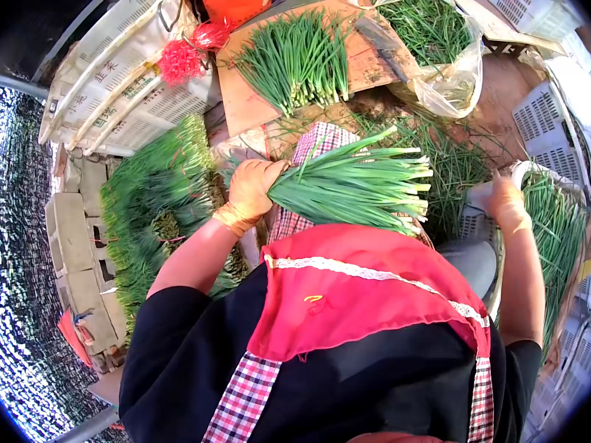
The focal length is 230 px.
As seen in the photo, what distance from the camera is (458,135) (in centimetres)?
63.8

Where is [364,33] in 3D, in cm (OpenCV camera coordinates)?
(19.5, -52.8, 45.2)

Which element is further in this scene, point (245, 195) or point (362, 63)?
point (362, 63)

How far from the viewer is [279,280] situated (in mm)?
185

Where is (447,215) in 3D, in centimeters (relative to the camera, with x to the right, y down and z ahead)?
(49.8, -1.7, 62.7)

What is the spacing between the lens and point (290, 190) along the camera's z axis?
32.8cm

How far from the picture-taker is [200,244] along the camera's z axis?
0.321 meters

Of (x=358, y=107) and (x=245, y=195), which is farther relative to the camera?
(x=358, y=107)

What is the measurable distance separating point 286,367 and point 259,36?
766mm

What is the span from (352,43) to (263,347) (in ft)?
2.268

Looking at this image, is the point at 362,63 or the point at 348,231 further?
the point at 362,63

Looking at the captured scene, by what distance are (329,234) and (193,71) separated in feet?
1.891

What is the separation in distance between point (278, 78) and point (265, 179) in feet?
1.092

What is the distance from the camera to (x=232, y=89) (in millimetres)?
561

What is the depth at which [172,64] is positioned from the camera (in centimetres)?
41.2

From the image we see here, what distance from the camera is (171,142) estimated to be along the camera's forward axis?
0.807 meters

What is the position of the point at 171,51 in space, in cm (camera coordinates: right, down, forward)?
(-31.8, -43.1, 39.1)

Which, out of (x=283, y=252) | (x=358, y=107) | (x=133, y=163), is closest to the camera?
(x=283, y=252)

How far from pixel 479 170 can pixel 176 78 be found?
3.369ft

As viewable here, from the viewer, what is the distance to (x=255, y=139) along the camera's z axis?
78.8 cm

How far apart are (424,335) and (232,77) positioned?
28.74 inches

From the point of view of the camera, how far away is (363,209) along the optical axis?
0.282 metres

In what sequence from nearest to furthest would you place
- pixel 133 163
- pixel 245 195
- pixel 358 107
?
pixel 245 195
pixel 358 107
pixel 133 163
